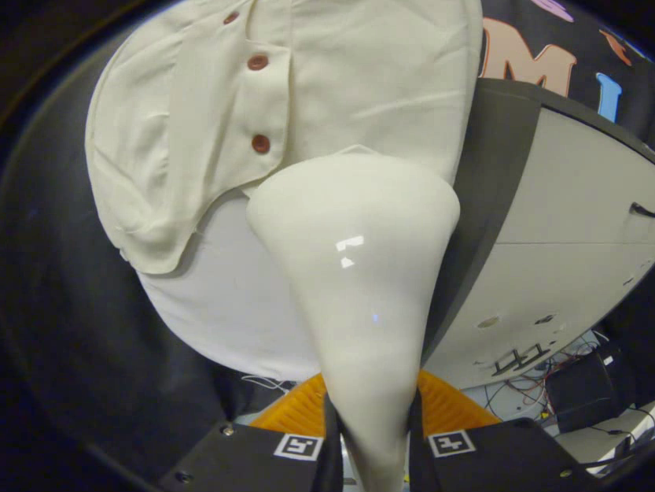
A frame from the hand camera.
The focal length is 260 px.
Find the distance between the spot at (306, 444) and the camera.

0.06 m

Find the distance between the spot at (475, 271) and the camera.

0.22 m

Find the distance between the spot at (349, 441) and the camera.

0.09 m

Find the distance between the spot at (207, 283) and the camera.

0.25 m

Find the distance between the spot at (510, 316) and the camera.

0.29 m

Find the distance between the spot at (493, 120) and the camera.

0.14 m

